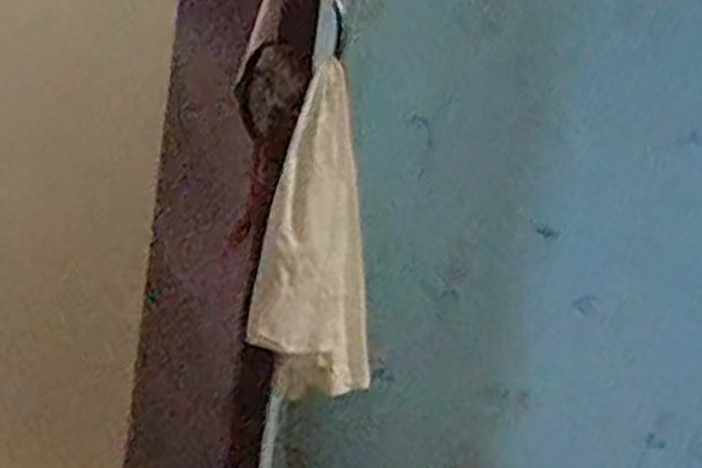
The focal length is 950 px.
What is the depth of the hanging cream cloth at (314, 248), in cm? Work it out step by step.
Edge pixels: (325, 59), (338, 396)
Real span ≈ 33.3 cm
Span in pixels = √((338 - 325)² + (396 - 59)²) = 337 px
Depth = focal length · real span / span in pixels = 950 · 33.3 / 337 = 93.9 cm
